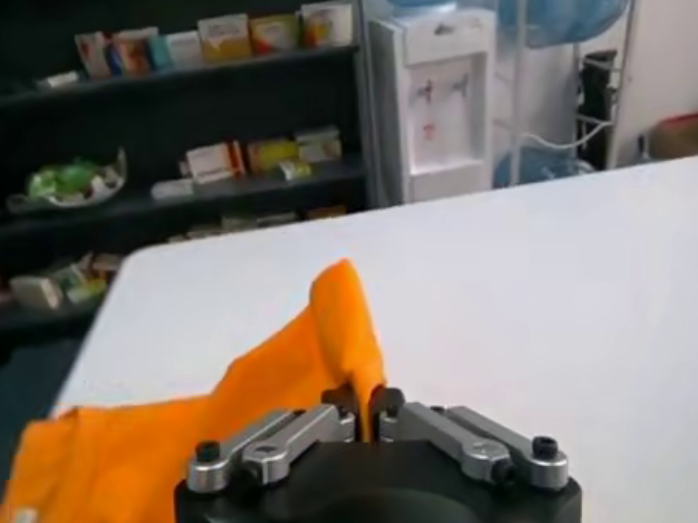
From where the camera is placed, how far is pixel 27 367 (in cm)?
175.8

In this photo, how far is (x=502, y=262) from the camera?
1.609 ft

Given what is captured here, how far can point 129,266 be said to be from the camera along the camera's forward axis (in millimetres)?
571

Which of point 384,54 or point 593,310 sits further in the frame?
point 384,54

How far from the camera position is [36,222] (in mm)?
1587

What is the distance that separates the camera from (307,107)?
5.889 feet

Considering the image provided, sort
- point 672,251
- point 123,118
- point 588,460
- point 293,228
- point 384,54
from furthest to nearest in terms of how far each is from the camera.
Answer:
point 123,118
point 384,54
point 293,228
point 672,251
point 588,460

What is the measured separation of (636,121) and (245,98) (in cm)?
154.8

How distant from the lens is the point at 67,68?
5.380 ft

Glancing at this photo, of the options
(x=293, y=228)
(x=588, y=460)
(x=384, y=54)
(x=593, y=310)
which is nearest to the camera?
(x=588, y=460)

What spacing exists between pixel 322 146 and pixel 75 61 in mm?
849

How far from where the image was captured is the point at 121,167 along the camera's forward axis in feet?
5.751

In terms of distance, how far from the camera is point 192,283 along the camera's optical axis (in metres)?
0.524

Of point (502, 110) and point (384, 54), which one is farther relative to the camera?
point (502, 110)

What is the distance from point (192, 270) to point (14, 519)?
0.956 ft

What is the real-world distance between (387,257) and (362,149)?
50.99 inches

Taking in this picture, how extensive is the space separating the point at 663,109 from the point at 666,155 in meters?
0.191

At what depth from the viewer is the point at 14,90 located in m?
1.522

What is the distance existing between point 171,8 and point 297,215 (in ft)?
2.643

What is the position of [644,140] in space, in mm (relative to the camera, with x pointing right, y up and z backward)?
(1216, 499, -2123)

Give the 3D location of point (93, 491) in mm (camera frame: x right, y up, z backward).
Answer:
(-159, -143, -306)

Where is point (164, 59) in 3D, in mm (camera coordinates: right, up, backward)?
(-578, 631, -1584)
